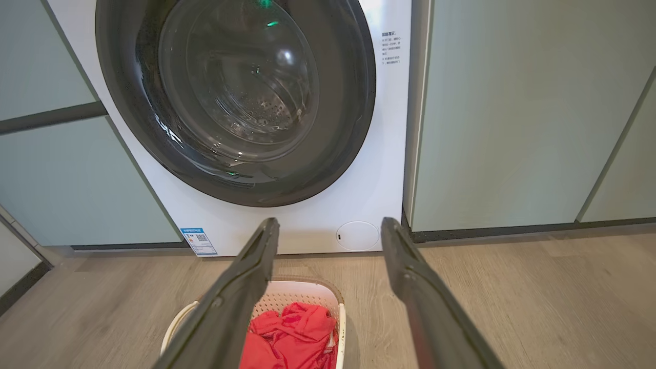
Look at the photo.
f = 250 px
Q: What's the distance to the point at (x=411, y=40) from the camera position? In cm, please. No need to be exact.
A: 43 cm
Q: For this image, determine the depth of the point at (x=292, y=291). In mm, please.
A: 514 mm
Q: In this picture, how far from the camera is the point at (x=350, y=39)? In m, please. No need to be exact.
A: 0.38 m
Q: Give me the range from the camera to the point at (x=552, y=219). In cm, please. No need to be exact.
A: 62 cm
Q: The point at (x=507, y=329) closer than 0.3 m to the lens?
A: No
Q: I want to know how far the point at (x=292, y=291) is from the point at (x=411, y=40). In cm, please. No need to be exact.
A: 52 cm
